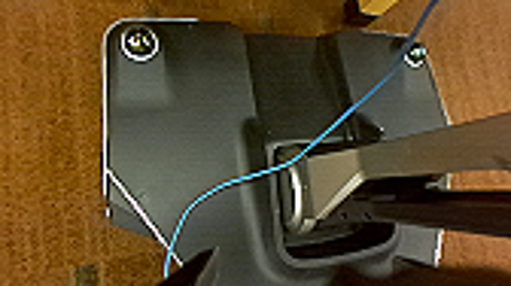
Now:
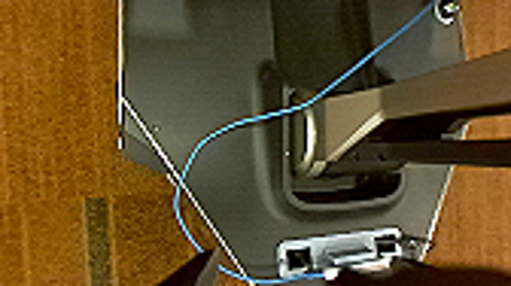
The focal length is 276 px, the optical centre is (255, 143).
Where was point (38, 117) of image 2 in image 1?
[25, 186]
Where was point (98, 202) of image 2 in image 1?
[88, 270]
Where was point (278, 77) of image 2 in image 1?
[260, 135]
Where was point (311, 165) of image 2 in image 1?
[302, 222]
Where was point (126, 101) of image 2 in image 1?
[110, 172]
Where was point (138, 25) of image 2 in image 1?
[122, 98]
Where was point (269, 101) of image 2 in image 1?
[254, 160]
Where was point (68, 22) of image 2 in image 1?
[56, 91]
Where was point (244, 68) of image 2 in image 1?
[227, 128]
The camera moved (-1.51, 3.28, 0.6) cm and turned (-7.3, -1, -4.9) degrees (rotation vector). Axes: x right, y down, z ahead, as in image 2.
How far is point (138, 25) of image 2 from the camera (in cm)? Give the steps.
In image 1: (122, 98)
Lens distortion: small
Without the rotation = (122, 98) rotated by (7.3, 1, 4.9) degrees = (130, 50)
Parallax in y = 50 − 25 = 25 px
Pixels from centre = 50 − 143 = -93 px
Depth = (focal length × move down − pixels from centre × move ahead) / parallax = (276 × 3.28 − (-93) × 0.6) / 25 = (905.28 − (-55.8)) / 25 = 961.08 / 25 = 38.4 cm
